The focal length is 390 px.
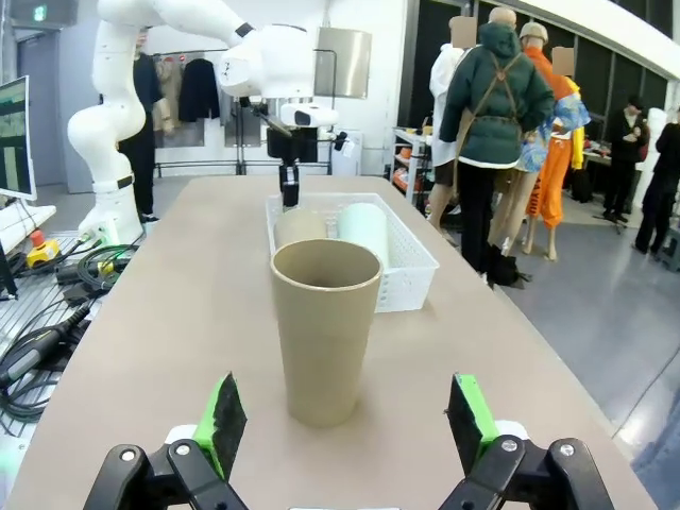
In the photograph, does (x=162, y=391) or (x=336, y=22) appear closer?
(x=162, y=391)

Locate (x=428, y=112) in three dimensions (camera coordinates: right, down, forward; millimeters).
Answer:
(939, -1713, 3998)

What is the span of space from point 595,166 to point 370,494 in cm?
564.1

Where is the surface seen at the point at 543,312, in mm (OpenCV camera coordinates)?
(1186, 280, 2081)

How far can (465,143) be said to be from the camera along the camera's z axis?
6.180 feet

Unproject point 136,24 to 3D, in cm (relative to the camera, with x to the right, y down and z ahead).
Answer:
(-46.8, -54.2, 65.7)

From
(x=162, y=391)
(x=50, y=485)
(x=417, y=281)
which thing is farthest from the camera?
(x=417, y=281)

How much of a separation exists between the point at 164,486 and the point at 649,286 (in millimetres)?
3462

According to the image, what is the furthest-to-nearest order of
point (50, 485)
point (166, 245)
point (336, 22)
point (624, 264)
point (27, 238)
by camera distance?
point (336, 22) > point (624, 264) > point (27, 238) > point (166, 245) > point (50, 485)

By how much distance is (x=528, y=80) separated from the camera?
171.8 centimetres

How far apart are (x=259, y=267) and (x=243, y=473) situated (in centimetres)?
36.6

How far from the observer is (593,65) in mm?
4064

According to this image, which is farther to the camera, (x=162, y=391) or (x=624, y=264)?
(x=624, y=264)

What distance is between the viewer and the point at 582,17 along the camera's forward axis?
139.24 inches

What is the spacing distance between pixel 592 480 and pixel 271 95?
2.016 ft

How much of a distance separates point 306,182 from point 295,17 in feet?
10.54

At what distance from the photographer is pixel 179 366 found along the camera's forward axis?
0.39 m

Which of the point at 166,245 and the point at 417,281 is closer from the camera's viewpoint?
the point at 417,281

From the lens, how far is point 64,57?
2.81 meters

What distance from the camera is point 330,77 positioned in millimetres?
3624

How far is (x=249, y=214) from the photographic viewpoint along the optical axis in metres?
0.81

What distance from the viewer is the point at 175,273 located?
56.6 cm

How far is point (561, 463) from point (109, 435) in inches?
14.51
